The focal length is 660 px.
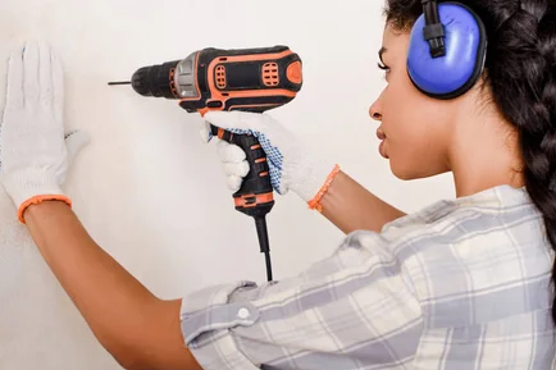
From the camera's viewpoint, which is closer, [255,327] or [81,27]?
[255,327]

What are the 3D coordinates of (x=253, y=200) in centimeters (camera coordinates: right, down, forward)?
(-4, 3, 111)

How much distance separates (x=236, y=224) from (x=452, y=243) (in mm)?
695

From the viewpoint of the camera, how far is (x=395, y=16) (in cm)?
91

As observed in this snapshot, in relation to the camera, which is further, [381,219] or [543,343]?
[381,219]

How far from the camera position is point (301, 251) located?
1498mm

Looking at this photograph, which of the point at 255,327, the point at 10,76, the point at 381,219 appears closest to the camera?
the point at 255,327

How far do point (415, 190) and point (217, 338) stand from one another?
98cm

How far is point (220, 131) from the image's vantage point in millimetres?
1094

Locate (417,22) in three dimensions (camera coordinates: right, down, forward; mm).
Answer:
(174, -204, 814)

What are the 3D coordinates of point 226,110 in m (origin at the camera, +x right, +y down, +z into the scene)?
(-0.08, -0.12, 1.06)

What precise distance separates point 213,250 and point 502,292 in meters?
0.70

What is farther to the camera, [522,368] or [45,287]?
[45,287]

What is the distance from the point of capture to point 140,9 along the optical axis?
1156mm

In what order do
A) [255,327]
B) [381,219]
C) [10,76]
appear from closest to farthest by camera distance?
[255,327] → [10,76] → [381,219]

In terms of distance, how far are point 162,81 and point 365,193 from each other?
0.43 meters

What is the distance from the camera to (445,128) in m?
0.85

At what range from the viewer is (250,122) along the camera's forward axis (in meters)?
1.07

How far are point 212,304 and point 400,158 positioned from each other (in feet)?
1.12

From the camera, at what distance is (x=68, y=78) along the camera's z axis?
3.47 ft

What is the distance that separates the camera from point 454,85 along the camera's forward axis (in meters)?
0.78

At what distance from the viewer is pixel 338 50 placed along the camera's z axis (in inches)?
58.9

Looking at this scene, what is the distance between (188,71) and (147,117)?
18 centimetres
